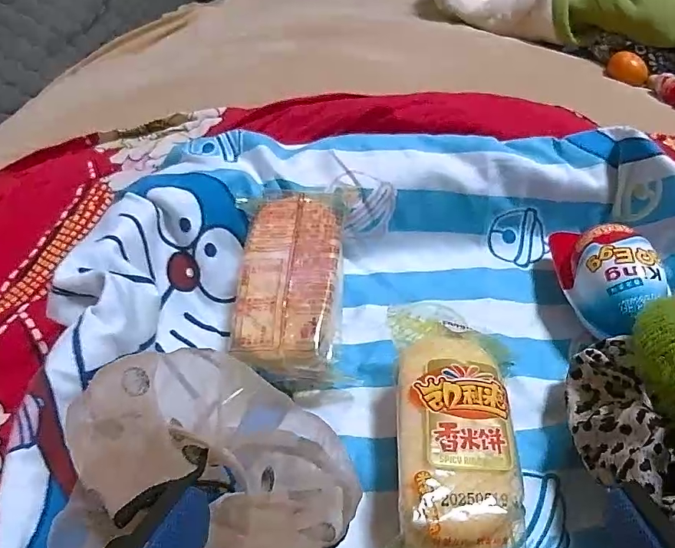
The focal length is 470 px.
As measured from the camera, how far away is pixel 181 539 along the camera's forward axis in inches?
3.53

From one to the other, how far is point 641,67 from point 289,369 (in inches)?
27.97

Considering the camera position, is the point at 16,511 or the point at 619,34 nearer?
the point at 16,511

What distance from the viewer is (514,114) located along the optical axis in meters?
0.292

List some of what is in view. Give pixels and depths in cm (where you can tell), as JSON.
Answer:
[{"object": "yellow rice-cracker pack", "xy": [459, 445], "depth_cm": 13.1}, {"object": "crumpled clear bag", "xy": [282, 494]}, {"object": "blue-striped cartoon cloth", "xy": [456, 208], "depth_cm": 22.7}, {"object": "orange cracker pack", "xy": [288, 292], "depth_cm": 17.6}, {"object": "leopard scrunchie", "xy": [609, 422], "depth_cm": 12.6}, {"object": "egg-shaped toy pack", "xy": [620, 283], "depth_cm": 16.5}]

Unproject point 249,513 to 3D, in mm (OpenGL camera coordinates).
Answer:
(-24, -60, -109)

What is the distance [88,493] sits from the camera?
10.8 cm

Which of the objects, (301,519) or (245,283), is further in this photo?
(245,283)

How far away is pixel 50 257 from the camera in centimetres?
24.5

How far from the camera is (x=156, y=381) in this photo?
12.3cm

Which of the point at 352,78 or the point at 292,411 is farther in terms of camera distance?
the point at 352,78

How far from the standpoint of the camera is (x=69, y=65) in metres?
0.746

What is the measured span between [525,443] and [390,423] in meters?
0.051

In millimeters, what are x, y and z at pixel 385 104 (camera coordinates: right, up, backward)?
(30, 119, -316)

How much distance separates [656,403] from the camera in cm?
11.9

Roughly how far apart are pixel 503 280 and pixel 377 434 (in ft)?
0.334

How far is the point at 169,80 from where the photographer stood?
0.514 metres

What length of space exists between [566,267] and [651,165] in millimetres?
80
